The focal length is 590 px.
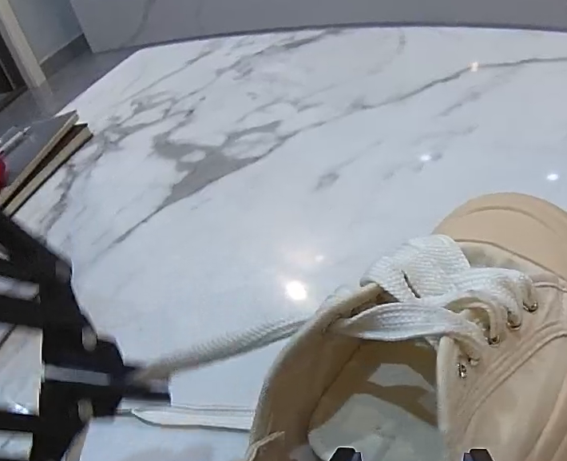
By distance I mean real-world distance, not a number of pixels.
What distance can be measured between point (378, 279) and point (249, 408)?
129 millimetres

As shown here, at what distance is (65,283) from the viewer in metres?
0.22

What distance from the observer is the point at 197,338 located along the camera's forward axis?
1.162ft

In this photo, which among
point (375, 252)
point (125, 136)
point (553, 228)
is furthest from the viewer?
point (125, 136)

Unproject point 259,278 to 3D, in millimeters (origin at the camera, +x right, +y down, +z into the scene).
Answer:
(-15, 30, 376)

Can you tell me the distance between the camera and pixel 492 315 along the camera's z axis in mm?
190

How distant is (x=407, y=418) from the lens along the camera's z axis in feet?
0.65

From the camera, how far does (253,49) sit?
2.320ft

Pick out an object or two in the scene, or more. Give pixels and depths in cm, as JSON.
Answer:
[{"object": "flat book", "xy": [49, 153], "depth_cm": 65.1}, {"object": "beige canvas shoe", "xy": [521, 333], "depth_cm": 20.0}]

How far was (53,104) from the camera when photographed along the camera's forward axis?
7.571ft

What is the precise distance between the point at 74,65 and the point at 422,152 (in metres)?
2.59

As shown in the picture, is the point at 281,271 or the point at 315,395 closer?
the point at 315,395

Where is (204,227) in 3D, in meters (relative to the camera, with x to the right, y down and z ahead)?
(-0.058, -0.003, 0.440)

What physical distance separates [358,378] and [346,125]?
310 millimetres

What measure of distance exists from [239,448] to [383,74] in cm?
37.7

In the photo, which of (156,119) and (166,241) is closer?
(166,241)

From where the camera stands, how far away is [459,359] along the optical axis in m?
0.18

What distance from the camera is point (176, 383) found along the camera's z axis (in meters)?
0.33
